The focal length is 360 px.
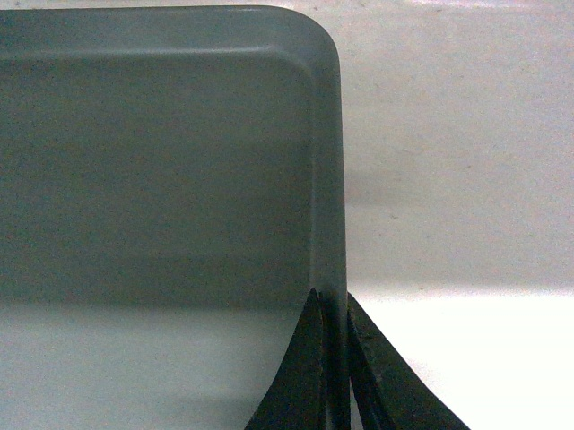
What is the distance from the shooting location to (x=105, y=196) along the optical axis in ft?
0.429

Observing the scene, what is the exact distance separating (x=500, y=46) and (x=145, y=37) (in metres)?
0.216

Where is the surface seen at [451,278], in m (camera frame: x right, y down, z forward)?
(0.070, 0.026, 0.158)

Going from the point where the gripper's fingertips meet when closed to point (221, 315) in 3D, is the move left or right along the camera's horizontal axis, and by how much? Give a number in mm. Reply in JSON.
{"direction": "left", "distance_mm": 30}

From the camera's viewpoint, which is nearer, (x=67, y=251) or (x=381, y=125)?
(x=67, y=251)

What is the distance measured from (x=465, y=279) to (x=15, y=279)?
17.0 cm

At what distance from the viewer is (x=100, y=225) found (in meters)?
0.125

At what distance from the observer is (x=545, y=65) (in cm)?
22.3

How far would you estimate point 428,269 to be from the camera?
0.160m

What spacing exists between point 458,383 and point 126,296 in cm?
12.4

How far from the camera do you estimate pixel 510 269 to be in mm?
159

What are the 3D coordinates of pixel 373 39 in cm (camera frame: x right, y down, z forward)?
(5.4, -12.0, 24.0)

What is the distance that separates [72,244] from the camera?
0.399ft

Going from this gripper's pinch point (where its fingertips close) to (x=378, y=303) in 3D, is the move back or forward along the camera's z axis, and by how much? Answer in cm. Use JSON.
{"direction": "forward", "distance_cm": 4.9}

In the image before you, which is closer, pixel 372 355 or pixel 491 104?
pixel 372 355

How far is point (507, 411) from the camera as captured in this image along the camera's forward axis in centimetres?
13.2

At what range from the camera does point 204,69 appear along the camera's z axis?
0.160 metres

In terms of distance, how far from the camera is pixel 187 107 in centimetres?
15.0

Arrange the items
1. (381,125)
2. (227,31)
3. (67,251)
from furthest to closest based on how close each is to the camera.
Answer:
(381,125), (227,31), (67,251)

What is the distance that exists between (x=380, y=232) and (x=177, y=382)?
10.7 cm

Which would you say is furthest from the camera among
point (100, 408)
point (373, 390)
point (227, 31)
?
point (227, 31)

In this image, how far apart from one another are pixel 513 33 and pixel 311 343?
10.29 inches

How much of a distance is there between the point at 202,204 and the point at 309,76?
7.8 centimetres

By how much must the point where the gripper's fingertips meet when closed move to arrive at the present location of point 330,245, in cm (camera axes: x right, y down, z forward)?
(0.3, -1.5, 1.3)

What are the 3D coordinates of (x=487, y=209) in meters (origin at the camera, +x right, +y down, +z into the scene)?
(0.094, -0.005, 0.175)

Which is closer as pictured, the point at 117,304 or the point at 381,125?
the point at 117,304

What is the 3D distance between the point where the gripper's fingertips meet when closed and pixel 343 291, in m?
0.006
